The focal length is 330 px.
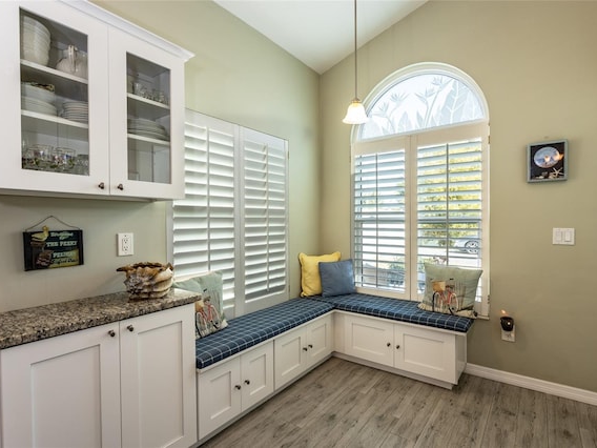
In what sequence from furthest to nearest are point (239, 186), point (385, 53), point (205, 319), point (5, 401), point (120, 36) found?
point (385, 53) → point (239, 186) → point (205, 319) → point (120, 36) → point (5, 401)

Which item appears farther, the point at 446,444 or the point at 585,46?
the point at 585,46

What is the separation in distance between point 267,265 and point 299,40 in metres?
2.13

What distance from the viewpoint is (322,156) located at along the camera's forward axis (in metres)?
3.68

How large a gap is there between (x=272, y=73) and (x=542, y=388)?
3.43 metres

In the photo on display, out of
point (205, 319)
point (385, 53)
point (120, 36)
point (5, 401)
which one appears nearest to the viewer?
point (5, 401)

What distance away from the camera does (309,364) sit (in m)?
2.79

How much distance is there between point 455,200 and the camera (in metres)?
2.79

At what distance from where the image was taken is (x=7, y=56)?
53.0 inches

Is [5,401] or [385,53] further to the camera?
[385,53]

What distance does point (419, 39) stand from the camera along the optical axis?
3.00 m

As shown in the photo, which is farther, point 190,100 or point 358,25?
point 358,25

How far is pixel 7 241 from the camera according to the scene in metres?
1.56

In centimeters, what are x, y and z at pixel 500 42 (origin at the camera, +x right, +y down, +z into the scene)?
(163, -146, 260)

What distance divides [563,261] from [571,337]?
0.55 meters

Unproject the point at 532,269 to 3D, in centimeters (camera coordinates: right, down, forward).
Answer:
(181, 35, 250)

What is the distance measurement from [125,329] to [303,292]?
6.47 ft

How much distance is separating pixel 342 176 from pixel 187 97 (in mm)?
1772

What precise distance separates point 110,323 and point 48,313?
285 mm

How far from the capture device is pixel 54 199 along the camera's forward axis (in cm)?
169

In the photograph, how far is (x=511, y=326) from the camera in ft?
8.27

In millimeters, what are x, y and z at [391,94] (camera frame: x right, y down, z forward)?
(930, -1294, 3253)

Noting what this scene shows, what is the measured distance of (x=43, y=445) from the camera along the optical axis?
1.32 metres
